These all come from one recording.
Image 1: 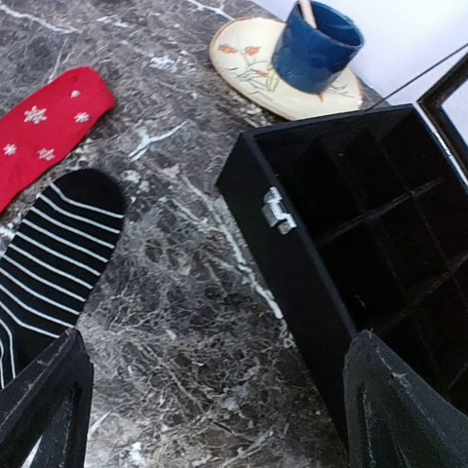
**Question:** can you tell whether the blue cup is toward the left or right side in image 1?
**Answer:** right

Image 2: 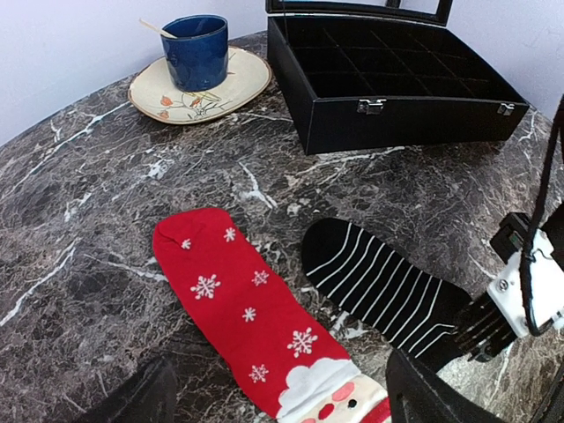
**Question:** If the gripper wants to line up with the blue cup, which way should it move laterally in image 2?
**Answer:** left

